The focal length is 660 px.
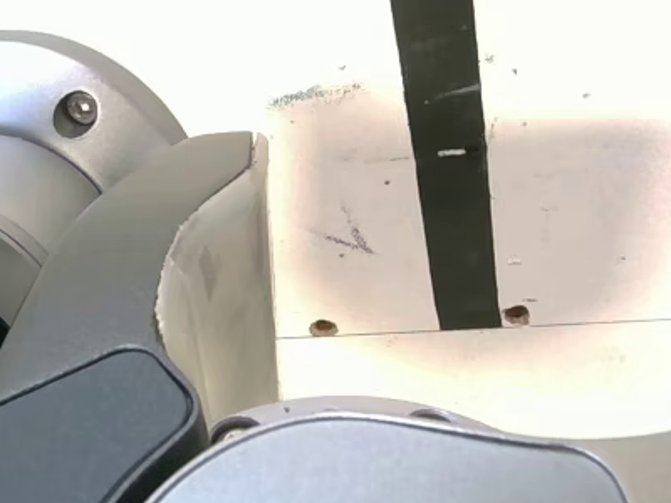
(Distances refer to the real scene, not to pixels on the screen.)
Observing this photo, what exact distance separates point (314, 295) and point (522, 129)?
0.258 ft

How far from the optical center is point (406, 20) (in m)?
0.149

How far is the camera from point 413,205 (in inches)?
7.11

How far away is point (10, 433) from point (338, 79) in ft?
0.383

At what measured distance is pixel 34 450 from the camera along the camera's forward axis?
0.063 meters

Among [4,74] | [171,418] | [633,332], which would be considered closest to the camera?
[171,418]

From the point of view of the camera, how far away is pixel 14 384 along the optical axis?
0.069 m

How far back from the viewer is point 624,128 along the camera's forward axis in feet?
0.534

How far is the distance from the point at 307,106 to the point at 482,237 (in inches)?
2.41

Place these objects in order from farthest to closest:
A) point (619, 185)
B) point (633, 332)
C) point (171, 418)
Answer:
point (633, 332) → point (619, 185) → point (171, 418)

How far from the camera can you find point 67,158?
0.484 ft

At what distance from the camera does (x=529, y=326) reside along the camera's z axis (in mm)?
205

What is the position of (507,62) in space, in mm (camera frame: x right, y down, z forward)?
(40, -44, 154)

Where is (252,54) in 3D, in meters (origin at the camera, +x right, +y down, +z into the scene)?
(-0.020, -0.048, 0.155)

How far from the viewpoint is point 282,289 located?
20.3cm

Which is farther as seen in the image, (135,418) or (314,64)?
(314,64)

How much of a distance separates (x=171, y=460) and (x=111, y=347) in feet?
0.050

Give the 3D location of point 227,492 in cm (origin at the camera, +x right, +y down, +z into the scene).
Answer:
(-0.9, 2.0, 5.6)

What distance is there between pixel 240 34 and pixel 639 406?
17.1cm

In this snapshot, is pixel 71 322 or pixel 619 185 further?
pixel 619 185

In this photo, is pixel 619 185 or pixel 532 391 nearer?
pixel 619 185

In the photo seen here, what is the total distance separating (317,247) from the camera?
7.54 inches

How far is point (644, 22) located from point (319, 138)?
3.05 inches
